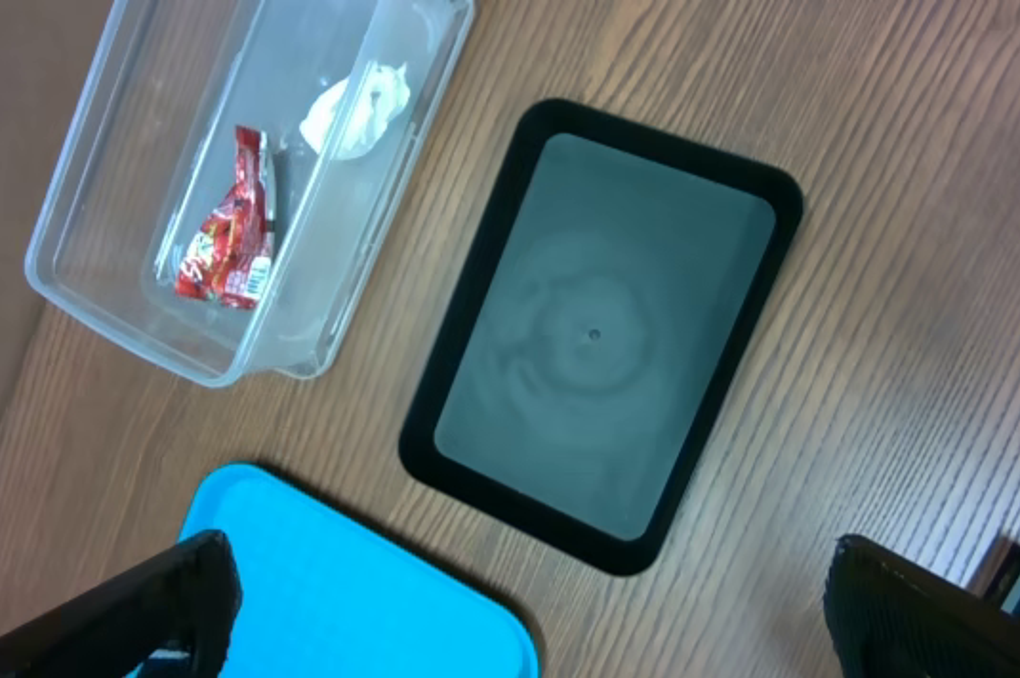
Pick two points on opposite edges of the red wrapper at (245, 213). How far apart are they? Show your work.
True size ≈ 11.8 cm
Endpoints: (214, 299), (268, 150)
Apparent size = √((268 - 214)² + (299 - 150)²) = 158 px
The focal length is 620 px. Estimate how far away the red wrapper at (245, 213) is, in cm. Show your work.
Depth = focal length × true size / apparent size = 620 × 11.8 / 158 = 46.3 cm
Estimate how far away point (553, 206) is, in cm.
43.5
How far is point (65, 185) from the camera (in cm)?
40.9
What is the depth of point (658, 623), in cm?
42.3
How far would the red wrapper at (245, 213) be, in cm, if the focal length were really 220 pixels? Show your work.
Depth = focal length × true size / apparent size = 220 × 11.8 / 158 = 16.4 cm
